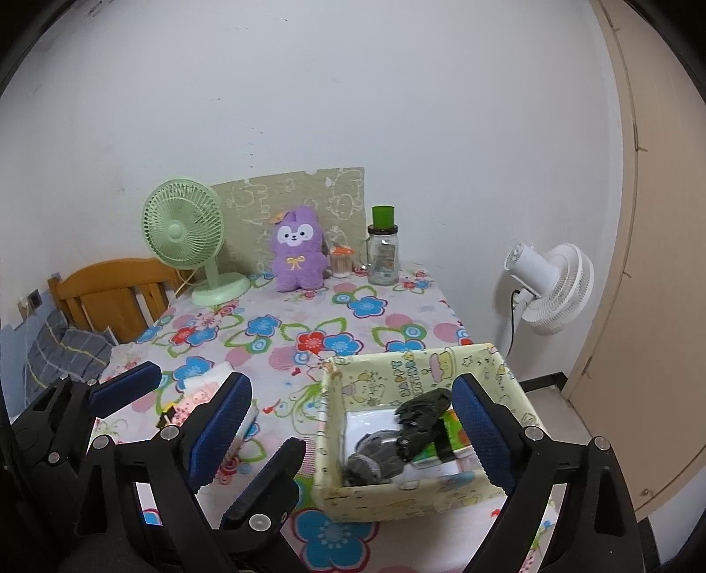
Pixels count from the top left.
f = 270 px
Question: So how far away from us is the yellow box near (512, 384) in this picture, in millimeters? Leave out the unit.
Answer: 229

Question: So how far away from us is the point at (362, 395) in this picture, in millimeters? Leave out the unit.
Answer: 303

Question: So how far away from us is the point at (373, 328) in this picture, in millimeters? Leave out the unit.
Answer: 500

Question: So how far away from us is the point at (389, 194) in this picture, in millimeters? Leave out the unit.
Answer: 688

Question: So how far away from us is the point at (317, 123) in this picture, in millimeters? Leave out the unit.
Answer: 590

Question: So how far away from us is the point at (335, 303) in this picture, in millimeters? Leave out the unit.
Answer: 593

